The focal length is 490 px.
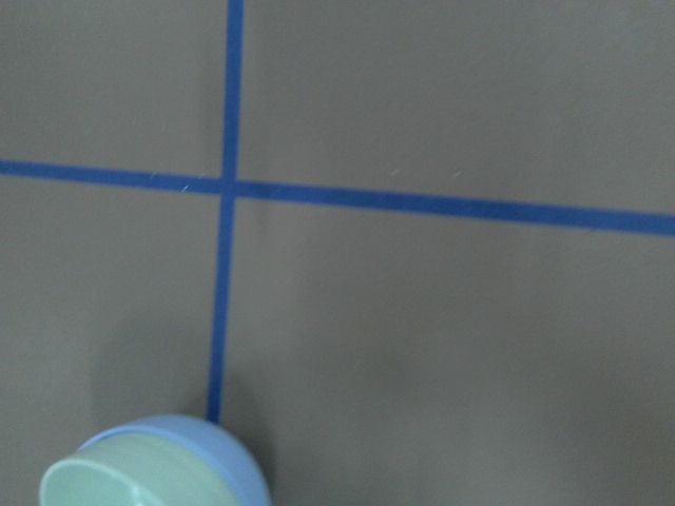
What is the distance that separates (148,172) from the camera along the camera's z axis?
29.9 centimetres

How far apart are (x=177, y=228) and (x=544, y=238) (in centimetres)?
21.0

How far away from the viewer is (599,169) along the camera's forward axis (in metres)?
0.23

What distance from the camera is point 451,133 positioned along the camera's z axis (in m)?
0.25

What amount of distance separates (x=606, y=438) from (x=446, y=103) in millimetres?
190

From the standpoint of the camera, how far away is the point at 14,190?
329mm

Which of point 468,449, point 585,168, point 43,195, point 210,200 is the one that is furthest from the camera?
point 43,195

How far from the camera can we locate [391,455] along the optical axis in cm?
28.2

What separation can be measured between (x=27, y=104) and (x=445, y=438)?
33.3 centimetres

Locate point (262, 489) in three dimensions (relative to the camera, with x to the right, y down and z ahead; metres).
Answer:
(-0.041, 0.130, 0.264)

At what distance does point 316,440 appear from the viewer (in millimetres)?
293

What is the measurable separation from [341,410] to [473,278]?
110 mm

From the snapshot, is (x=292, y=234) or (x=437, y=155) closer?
(x=437, y=155)

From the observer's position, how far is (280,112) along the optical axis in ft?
0.89

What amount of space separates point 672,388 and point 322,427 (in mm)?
186

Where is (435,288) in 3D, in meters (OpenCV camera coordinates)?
(0.052, 0.020, 0.262)

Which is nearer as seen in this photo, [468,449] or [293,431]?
[468,449]

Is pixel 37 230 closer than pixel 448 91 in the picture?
No

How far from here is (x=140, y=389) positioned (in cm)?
32.3

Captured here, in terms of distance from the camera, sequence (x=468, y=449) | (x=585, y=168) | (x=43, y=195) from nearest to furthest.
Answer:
(x=585, y=168)
(x=468, y=449)
(x=43, y=195)

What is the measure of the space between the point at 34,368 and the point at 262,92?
25.6 cm

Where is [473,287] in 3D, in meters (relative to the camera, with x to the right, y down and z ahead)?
(0.071, 0.019, 0.256)

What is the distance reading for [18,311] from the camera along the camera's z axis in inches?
13.48
